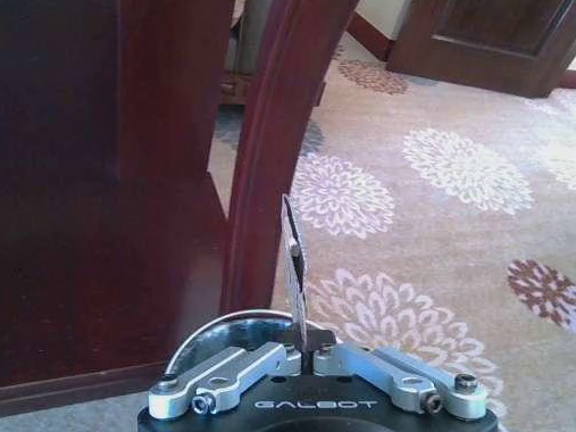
### Work out how far the spot at pixel (475, 21) is from the camera's viewpoint.
A: 183 cm B: 108 cm
A

### Are the camera and the spot at pixel (483, 152) separated by more than 200 cm?
A: Yes B: No
B

### How far does the camera sit from the spot at pixel (428, 172)?
A: 134 cm B: 212 cm
A

### What's the distance to the spot at pixel (383, 28) from the camera position?
A: 197 cm B: 423 cm C: 905 cm
A

### which one closer to camera, the spot at pixel (80, 429) or the spot at pixel (327, 21)?
A: the spot at pixel (80, 429) B: the spot at pixel (327, 21)
B

### Depth reading at the spot at pixel (268, 180)?
A: 52 cm B: 85 cm
A

### How far would I have to move to get from the spot at pixel (268, 180) to the spot at pixel (428, 172) in a straight line?
A: 94 cm B: 198 cm
A

